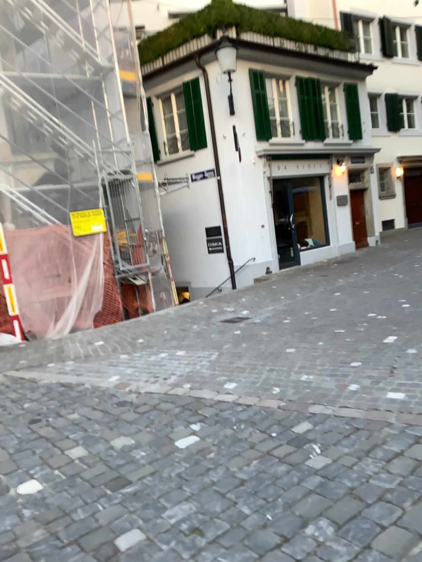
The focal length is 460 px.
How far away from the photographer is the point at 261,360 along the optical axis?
4809 mm

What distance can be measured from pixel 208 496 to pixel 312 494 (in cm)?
54

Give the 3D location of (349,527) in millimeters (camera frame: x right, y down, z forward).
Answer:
(619, 1121, 2061)

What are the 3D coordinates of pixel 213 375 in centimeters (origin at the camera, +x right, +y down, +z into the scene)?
(3, 99, 455)

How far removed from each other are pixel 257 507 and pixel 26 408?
8.90 feet

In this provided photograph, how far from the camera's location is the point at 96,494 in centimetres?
263

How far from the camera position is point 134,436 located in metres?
3.35

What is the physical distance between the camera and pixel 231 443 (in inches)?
120

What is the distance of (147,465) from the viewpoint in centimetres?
290

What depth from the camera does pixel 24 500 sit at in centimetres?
265

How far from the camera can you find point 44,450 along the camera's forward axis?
3.31 metres

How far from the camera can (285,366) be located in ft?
14.7

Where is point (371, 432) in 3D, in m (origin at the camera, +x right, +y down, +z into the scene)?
(1.02, 0.99, 2.92)

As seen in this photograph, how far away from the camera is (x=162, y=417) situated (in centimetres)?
365

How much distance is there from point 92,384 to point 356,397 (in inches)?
103
